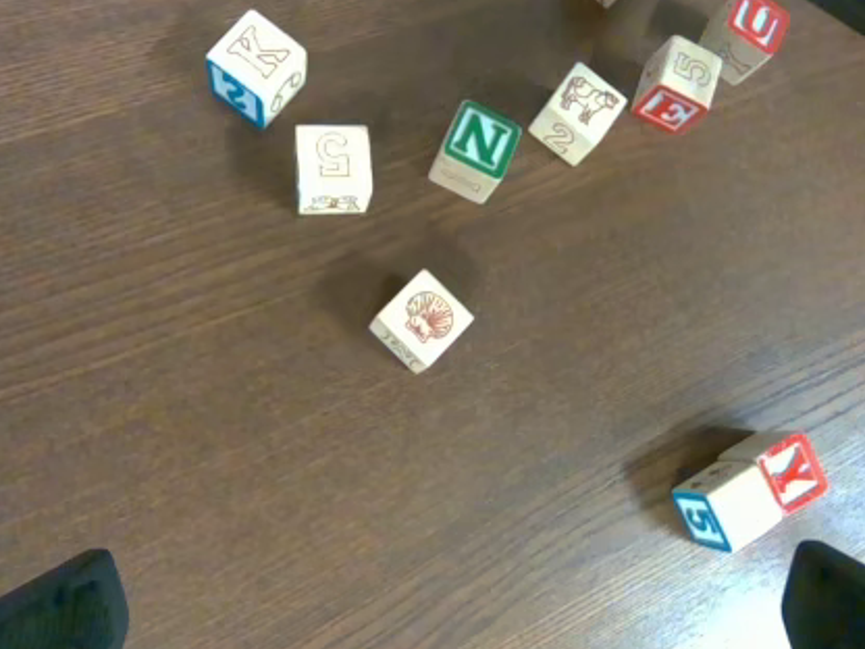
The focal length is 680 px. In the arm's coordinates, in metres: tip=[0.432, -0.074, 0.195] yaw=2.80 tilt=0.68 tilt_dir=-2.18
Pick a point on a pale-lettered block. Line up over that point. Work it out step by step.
Pale-lettered block: pixel (256, 55)
Going straight down, the gripper lands at: (354, 510)
Gap right in the image ≈ -0.051 m
Gap up in the image ≈ 0.188 m
Image right, in the arm's axes = (cos(yaw), sin(yaw)) = (cos(2.80), sin(2.80)) = (-0.942, 0.335)
Image up, in the arm's axes = (-sin(yaw), cos(yaw)) = (-0.335, -0.942)
Move = gap right × image right + gap up × image up = -0.051 × (-0.942, 0.335) + 0.188 × (-0.335, -0.942) = (-0.015, -0.194) m
New position = tip + move = (0.432, -0.074) + (-0.015, -0.194) = (0.417, -0.268) m
Distance to move = √((-0.015)² + (-0.194)²) = 0.195 m
Lined up before the move (within 0.02 m)? 0.195 ≥ 0.02, so no
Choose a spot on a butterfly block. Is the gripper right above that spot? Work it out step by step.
Butterfly block: pixel (423, 321)
Going straight down, the gripper lands at: (354, 510)
Gap right in the image ≈ 0.023 m
Gap up in the image ≈ 0.078 m
Image right, in the arm's axes = (cos(yaw), sin(yaw)) = (cos(2.80), sin(2.80)) = (-0.942, 0.335)
Image up, in the arm's axes = (-sin(yaw), cos(yaw)) = (-0.335, -0.942)
Move = gap right × image right + gap up × image up = 0.023 × (-0.942, 0.335) + 0.078 × (-0.335, -0.942) = (-0.048, -0.066) m
New position = tip + move = (0.432, -0.074) + (-0.048, -0.066) = (0.384, -0.140) m
Distance to move = √((-0.048)² + (-0.066)²) = 0.082 m
Lined up (within 0.02 m)? 0.082 ≥ 0.02, so no
